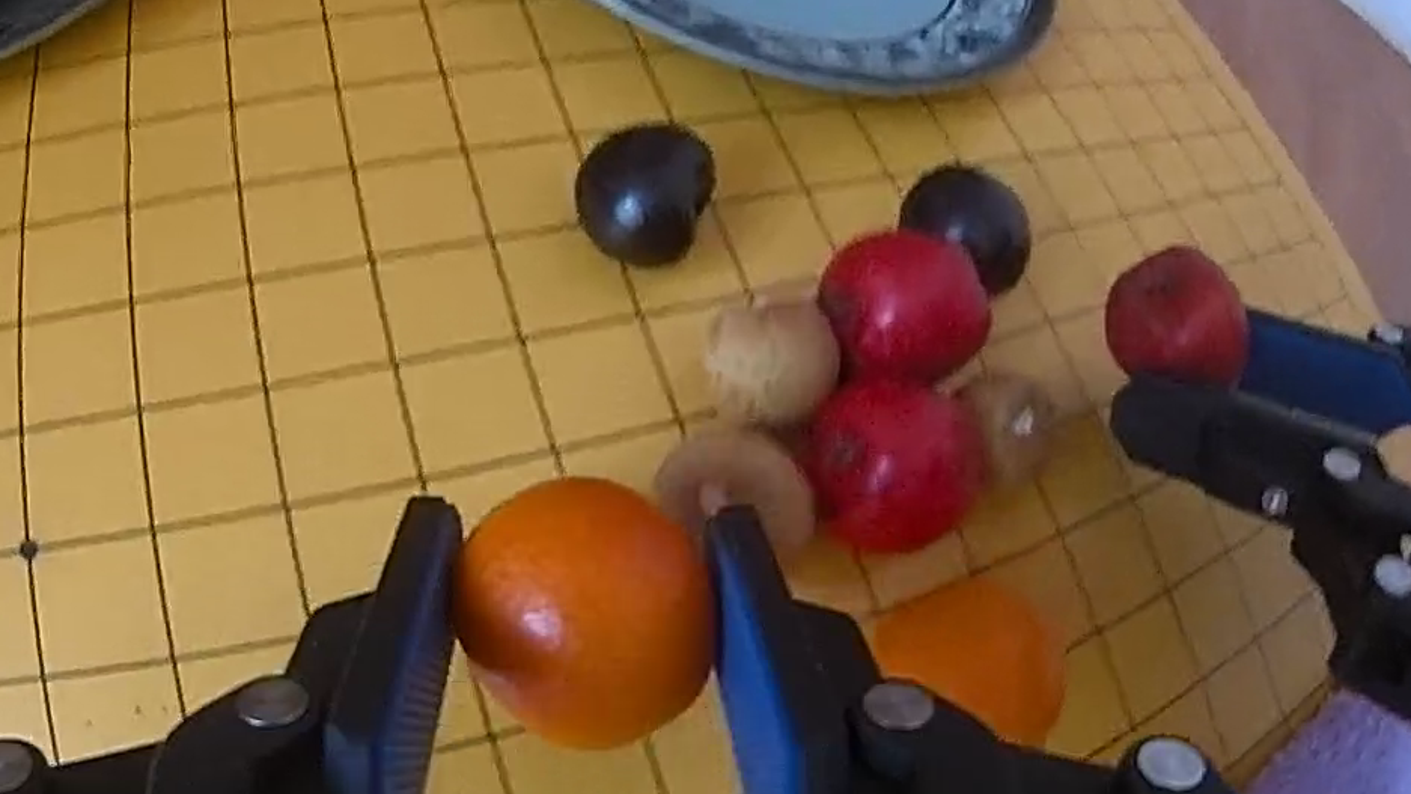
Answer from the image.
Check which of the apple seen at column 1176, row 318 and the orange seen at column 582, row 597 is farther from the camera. apple
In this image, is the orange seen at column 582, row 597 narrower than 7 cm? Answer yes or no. Yes.
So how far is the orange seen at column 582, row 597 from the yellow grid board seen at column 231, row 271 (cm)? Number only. 10.2
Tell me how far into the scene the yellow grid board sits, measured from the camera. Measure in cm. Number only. 16.7
